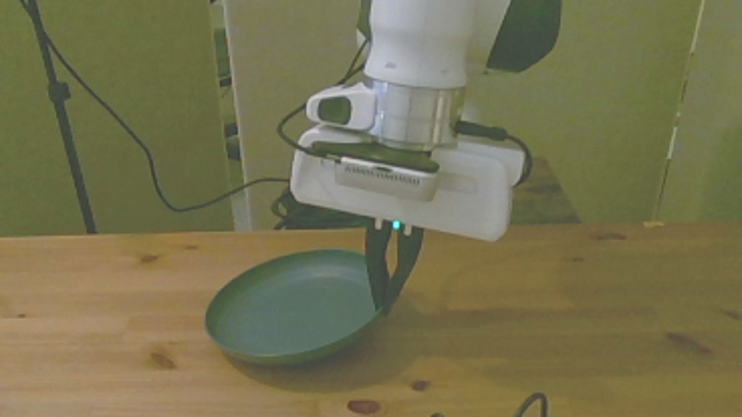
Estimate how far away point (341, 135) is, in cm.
66.9
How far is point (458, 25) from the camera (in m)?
0.602
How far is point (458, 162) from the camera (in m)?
0.651
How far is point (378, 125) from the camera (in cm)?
64.0
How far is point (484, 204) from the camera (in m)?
0.657
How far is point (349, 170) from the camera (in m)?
0.689
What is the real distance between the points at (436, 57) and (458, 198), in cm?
12.0
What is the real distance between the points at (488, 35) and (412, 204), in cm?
16.2
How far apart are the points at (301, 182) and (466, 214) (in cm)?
15.3
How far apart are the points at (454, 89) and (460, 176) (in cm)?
7.3
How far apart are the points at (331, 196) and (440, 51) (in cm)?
16.3
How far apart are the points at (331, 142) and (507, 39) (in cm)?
17.7
